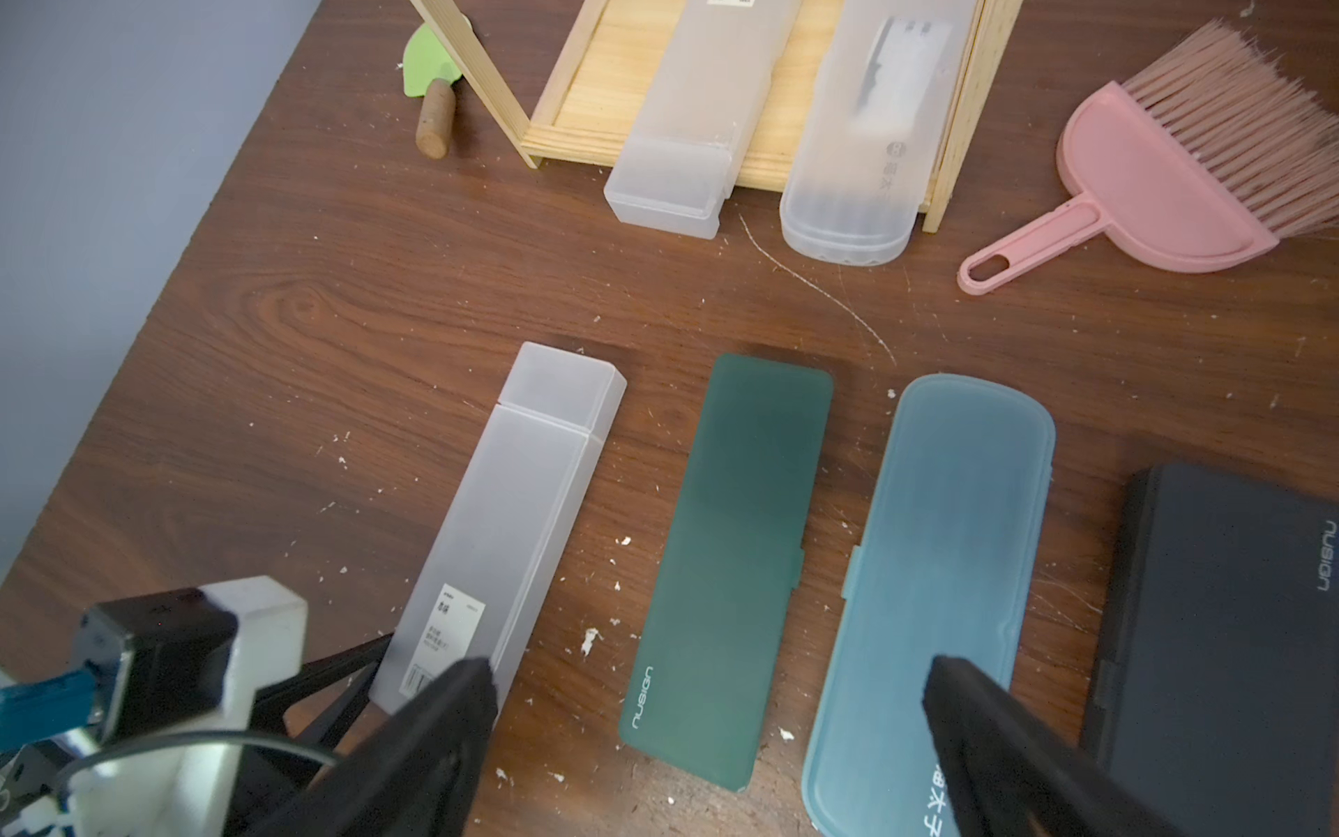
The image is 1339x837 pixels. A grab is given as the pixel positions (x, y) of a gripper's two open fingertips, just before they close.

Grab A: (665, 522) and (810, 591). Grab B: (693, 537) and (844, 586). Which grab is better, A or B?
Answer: A

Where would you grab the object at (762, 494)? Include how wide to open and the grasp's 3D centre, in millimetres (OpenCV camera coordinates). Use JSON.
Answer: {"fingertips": [[663, 526], [818, 573]], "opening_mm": 90, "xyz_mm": [29, 68, 266]}

